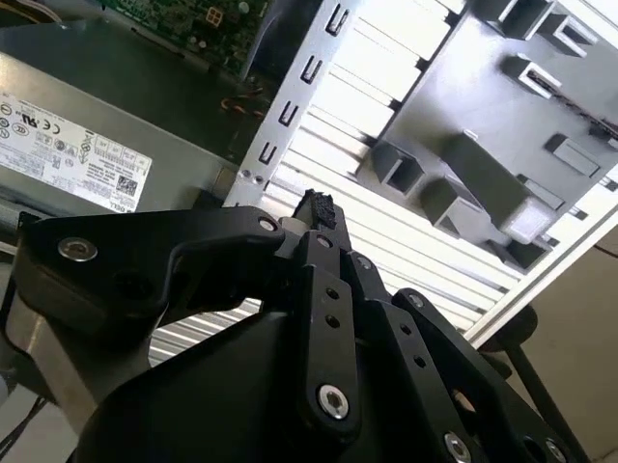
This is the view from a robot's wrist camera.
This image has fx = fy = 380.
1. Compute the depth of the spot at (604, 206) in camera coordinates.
Looks like 403 mm.
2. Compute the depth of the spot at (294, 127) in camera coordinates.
Looks like 181 mm.
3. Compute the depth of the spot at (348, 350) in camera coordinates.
Looks like 77 mm.
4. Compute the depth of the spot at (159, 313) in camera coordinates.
Looks like 69 mm.
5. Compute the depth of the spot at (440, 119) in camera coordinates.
Looks like 346 mm.
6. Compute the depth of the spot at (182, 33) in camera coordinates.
Looks like 300 mm.
